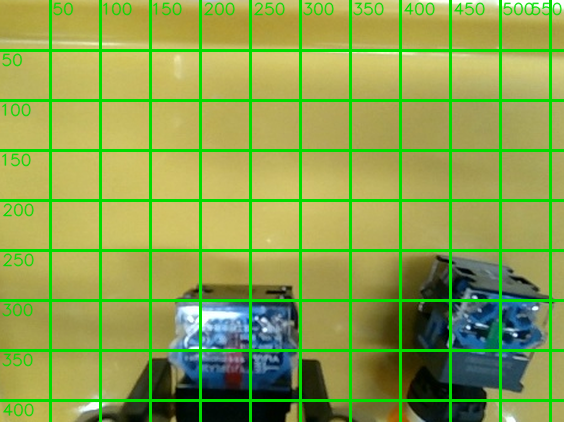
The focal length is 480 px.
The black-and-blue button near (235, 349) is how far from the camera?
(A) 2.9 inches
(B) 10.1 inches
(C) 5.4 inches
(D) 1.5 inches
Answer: C
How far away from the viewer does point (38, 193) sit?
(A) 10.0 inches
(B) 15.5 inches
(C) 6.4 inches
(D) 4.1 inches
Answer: C
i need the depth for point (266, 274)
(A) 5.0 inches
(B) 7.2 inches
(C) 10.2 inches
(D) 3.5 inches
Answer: B
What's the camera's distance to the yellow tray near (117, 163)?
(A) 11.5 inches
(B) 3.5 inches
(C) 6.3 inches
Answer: C
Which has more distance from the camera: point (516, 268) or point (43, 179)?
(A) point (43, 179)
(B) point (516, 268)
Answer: B
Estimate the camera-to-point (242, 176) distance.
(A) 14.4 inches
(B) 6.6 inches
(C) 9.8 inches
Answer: B
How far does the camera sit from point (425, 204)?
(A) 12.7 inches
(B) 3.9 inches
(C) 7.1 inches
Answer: C
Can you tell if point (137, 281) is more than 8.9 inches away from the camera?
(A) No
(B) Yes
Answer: A
